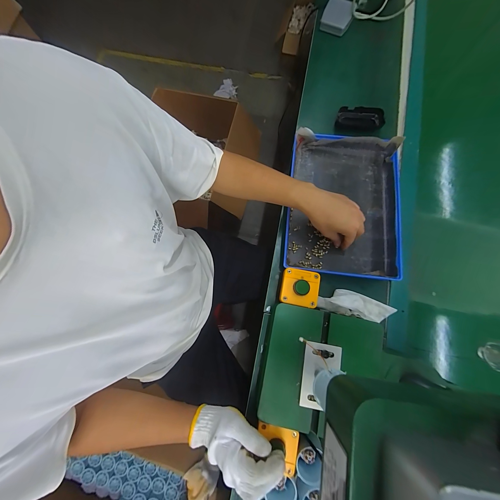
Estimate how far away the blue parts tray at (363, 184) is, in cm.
48.6
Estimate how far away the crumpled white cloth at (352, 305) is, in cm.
43.2
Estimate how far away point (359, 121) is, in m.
0.526
